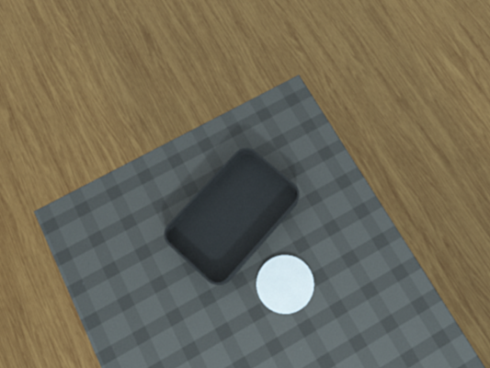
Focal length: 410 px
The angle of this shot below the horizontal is 74 degrees.
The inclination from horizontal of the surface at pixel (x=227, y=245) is 0 degrees.
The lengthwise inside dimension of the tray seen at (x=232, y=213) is 20.3cm.
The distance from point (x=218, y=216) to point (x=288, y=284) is 16.3cm.
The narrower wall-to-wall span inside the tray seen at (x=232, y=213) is 12.7cm.
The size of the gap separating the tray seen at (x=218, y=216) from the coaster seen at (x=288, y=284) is 2.5cm.
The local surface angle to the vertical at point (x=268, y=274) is 90 degrees.
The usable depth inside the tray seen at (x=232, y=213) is 2.4cm.
